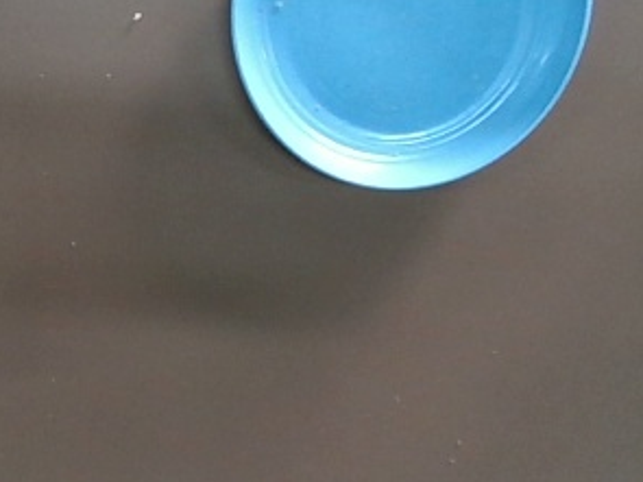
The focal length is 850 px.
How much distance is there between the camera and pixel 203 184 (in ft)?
1.70

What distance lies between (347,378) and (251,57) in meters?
0.23

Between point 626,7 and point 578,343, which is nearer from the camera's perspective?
point 626,7

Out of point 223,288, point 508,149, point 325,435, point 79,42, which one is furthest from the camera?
point 325,435

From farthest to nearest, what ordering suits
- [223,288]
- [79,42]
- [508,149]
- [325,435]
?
[325,435] → [223,288] → [508,149] → [79,42]

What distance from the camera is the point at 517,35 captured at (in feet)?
1.66

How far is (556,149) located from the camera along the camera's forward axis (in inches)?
21.59

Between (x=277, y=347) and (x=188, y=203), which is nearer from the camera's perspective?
(x=188, y=203)

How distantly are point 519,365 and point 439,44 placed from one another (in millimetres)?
231

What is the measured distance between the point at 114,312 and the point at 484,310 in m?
0.25

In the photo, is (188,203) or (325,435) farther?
(325,435)

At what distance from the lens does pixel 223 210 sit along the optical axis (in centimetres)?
52.6

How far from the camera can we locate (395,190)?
21.28 inches

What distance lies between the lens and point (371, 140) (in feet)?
1.68

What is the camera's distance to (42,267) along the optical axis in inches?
20.37

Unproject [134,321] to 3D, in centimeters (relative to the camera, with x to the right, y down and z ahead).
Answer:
(-12.3, 5.3, 54.1)

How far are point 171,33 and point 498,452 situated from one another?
372mm

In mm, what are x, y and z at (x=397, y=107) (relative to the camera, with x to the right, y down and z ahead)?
(43, -78, 513)

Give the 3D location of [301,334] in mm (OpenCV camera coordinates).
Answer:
(-14, 63, 564)

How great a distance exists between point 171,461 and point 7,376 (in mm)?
130

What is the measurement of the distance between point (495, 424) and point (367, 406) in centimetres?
9.5

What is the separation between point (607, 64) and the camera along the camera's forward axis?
1.753 ft

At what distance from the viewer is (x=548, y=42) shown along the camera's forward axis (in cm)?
50.4
